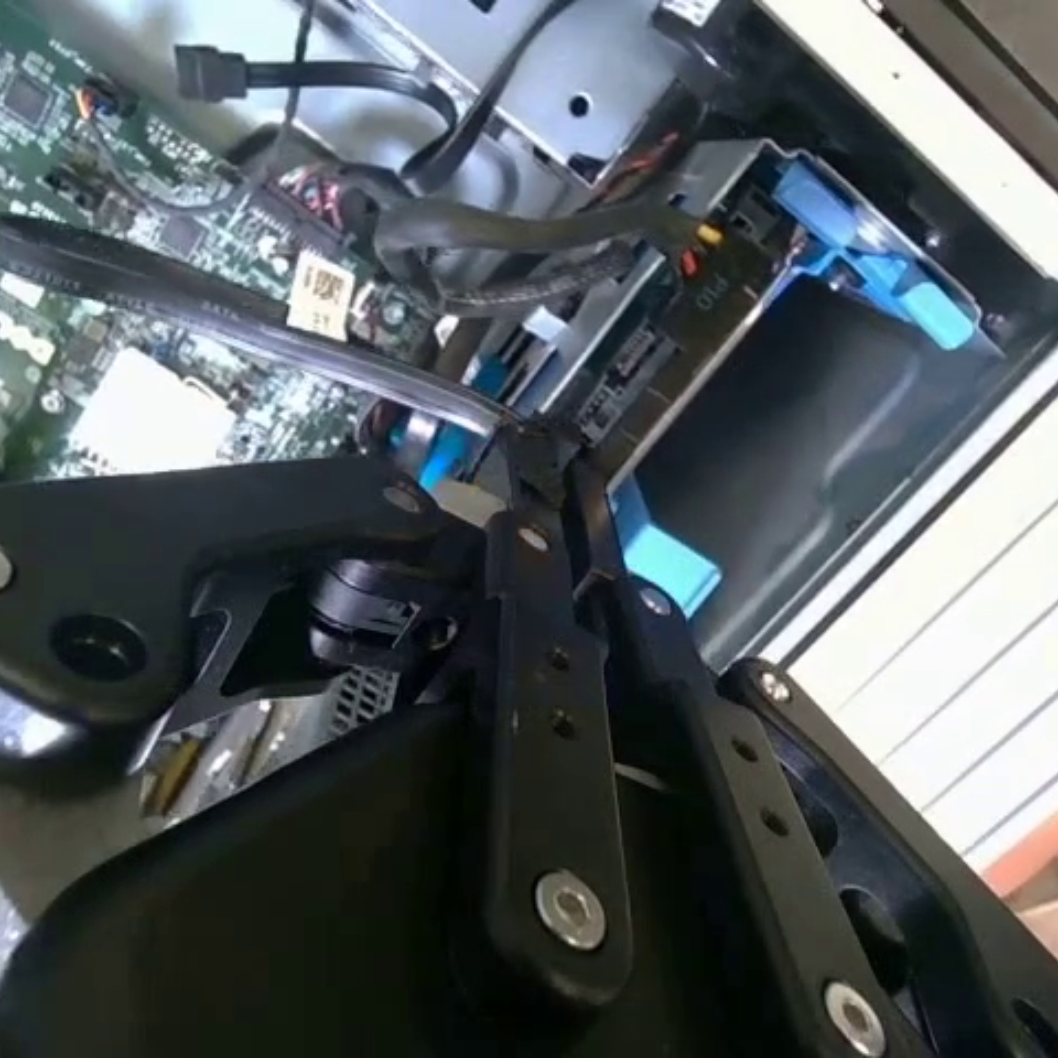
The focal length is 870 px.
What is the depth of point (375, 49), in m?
0.270
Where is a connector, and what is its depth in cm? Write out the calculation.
Pixel: (210, 76)
Edge pixels: (177, 74), (245, 74)
Span in pixels = 245 - 177 = 68 px
Physical span ≈ 1.9 cm
Depth = focal length × physical span / span in pixels = 870 × 1.9 / 68 = 24.3 cm
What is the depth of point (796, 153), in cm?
16.1
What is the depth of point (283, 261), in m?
0.291
